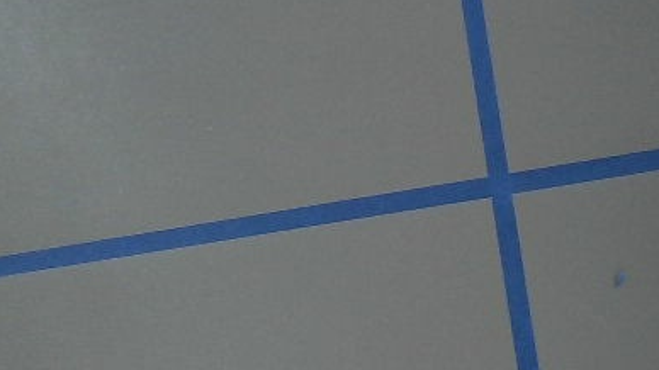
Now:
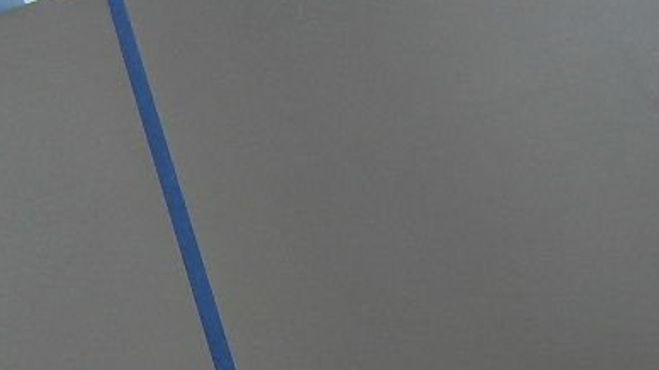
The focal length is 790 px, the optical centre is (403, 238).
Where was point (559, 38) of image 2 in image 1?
out of view
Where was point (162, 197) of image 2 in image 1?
out of view
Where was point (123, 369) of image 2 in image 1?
out of view
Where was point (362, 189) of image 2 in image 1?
out of view
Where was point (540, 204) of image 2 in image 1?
out of view
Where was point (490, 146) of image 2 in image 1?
out of view
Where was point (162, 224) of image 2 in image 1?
out of view
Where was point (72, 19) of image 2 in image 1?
out of view
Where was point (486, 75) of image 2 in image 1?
out of view
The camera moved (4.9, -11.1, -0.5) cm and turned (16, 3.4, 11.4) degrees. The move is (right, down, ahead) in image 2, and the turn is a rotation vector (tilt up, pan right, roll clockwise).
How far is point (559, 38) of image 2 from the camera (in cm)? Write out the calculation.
Match in image 1: out of view, so can't triangulate
Depth: about 48.2 cm
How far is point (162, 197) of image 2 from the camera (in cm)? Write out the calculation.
Match in image 1: out of view, so can't triangulate
Depth: about 45.1 cm
